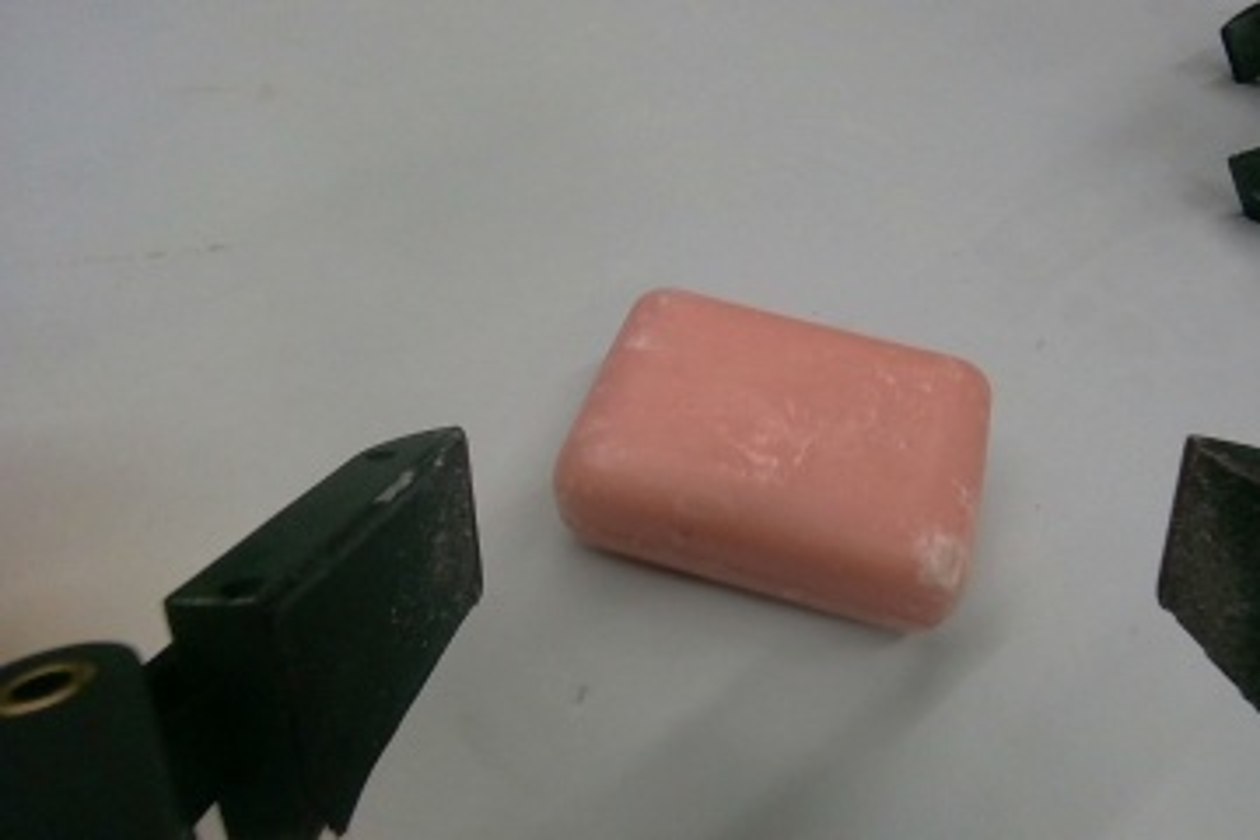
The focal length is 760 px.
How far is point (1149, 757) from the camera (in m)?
0.14
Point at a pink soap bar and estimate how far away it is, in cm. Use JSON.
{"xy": [771, 463], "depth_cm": 13.5}
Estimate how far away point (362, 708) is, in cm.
7.1
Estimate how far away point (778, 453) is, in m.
0.14
